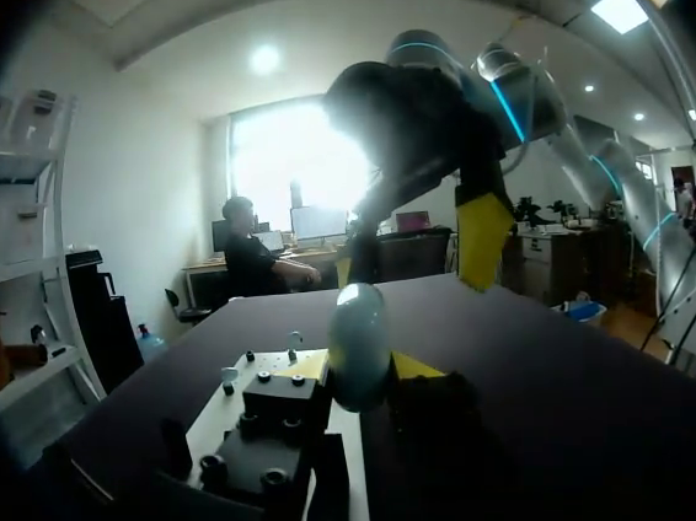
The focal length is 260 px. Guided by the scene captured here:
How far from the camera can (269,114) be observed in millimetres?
2615

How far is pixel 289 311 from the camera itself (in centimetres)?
54.2

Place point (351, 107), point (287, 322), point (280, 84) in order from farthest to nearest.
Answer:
point (280, 84), point (287, 322), point (351, 107)

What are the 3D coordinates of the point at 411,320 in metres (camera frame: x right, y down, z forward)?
(0.105, 0.100, 0.417)

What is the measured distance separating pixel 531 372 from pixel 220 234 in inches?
111.25

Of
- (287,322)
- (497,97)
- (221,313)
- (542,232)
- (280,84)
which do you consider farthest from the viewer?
(280,84)

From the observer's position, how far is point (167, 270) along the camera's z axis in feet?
6.33

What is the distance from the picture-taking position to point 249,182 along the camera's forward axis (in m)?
2.74

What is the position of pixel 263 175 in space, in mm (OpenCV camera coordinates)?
(-964, -965, 2725)

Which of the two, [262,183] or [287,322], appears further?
[262,183]

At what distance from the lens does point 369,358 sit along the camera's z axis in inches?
3.71

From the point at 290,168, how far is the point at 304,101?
853 mm

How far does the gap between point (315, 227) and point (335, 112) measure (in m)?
2.34

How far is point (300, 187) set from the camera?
8.906 ft

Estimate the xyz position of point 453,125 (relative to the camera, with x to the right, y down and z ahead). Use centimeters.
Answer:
(6.5, -8.5, 13.7)

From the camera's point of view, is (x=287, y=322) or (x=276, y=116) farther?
(x=276, y=116)

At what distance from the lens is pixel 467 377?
0.23 metres

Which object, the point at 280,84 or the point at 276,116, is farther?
the point at 276,116

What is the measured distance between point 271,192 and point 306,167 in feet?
1.59

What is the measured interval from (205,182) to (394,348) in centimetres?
309.6

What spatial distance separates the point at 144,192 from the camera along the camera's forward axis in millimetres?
1641

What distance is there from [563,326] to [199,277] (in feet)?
8.65

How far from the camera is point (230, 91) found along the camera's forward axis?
2095 millimetres
